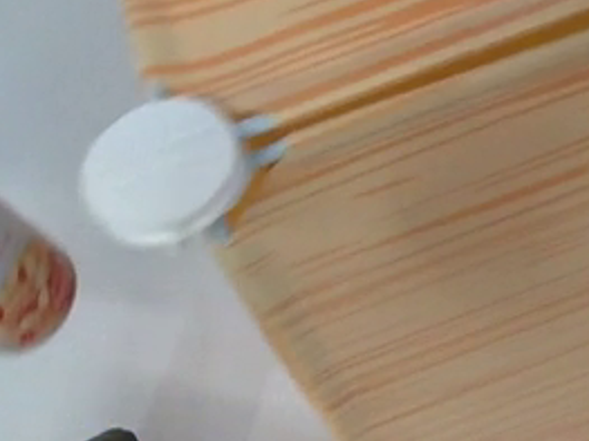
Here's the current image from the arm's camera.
Horizontally speaking, does the white lid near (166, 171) need to move left or right to be in the middle of the image? Answer: right
With an aperture of 0.021 m, is the gripper wide enough for the white lid? Return a boolean. Answer: false
